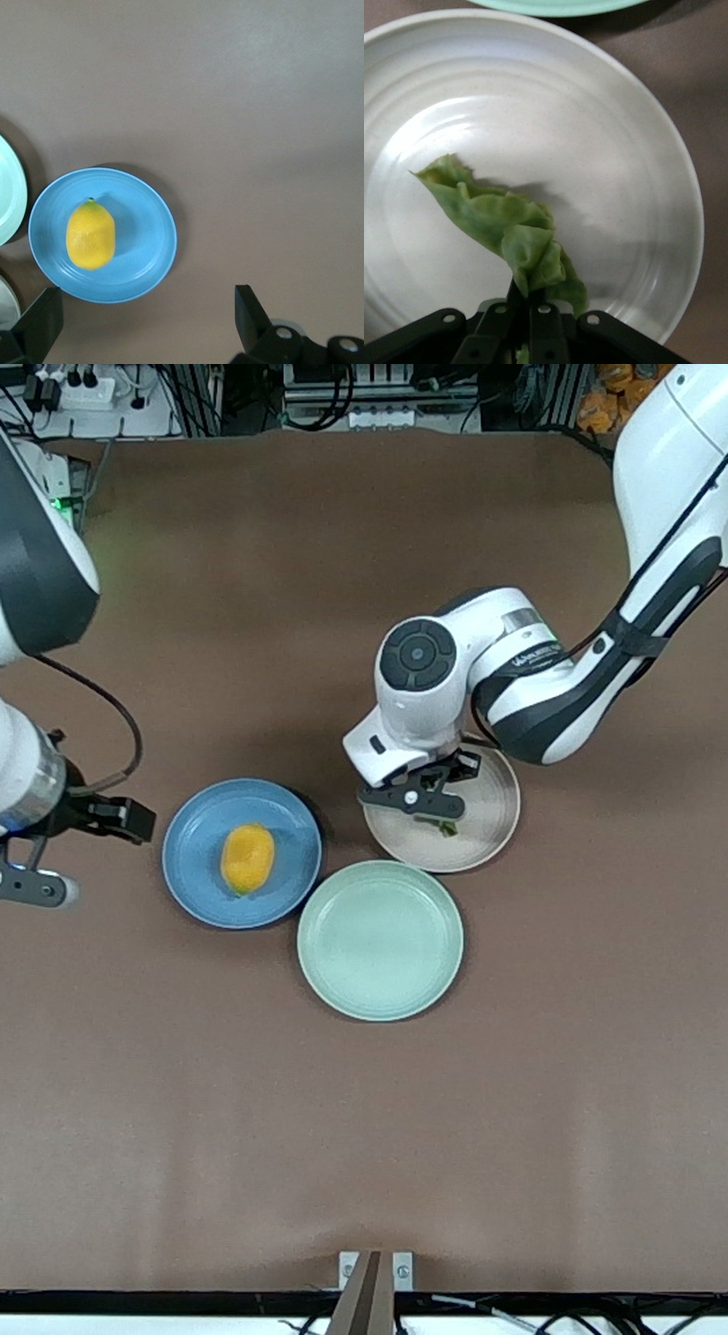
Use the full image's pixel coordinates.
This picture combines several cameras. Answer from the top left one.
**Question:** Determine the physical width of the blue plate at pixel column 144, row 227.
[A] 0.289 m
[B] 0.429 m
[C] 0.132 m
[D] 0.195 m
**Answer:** D

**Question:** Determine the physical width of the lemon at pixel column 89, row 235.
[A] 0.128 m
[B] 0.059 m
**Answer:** B

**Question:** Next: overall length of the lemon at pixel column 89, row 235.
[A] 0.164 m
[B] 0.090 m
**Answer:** B

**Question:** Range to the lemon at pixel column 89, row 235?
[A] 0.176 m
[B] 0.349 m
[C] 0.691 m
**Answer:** B

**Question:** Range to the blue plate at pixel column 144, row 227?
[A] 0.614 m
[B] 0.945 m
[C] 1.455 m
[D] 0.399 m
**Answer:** D

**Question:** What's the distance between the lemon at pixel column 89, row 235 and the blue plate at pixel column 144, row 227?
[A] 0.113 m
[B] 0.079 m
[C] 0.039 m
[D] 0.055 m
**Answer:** B

